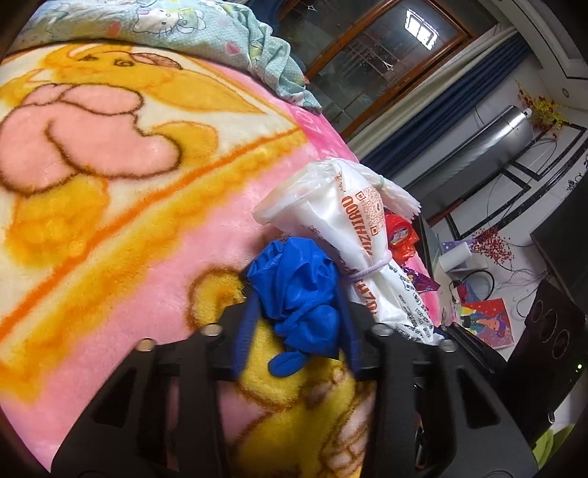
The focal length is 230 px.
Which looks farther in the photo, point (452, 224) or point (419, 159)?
point (419, 159)

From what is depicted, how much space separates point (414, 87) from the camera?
1.583 metres

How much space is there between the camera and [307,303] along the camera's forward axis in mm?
103

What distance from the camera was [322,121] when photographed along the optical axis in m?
0.449

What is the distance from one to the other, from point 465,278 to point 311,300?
1425 millimetres

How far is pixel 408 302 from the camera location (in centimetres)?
12.5

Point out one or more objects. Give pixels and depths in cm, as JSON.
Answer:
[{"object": "crumpled blue plastic bag", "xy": [294, 272], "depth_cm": 10.3}, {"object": "white printed bag", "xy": [352, 235], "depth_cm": 12.4}]

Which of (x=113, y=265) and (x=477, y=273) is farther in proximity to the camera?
(x=477, y=273)

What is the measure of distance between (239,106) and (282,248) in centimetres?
22.1

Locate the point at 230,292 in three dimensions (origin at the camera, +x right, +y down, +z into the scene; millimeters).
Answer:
(-35, 32, 120)

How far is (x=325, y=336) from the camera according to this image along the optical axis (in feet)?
0.321

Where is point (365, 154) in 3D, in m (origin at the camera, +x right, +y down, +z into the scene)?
(0.675, -0.748, 1.971)

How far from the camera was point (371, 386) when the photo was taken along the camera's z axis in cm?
14.5

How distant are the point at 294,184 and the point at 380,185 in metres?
0.167

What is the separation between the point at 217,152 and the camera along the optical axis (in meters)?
0.175

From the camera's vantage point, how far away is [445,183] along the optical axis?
1.542 m

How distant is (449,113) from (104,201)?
2288mm

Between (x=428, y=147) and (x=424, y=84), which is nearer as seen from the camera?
(x=424, y=84)
